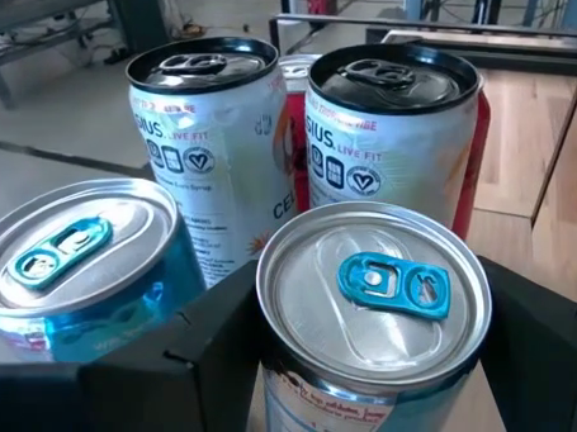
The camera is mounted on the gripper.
Operator: What left/right and up/down correction puts the blue-tabbed can seen at <65, 250> dead ahead of the jaws?
A: right 0.080 m; up 0.008 m
B: left 0.080 m; up 0.008 m
Robot: B
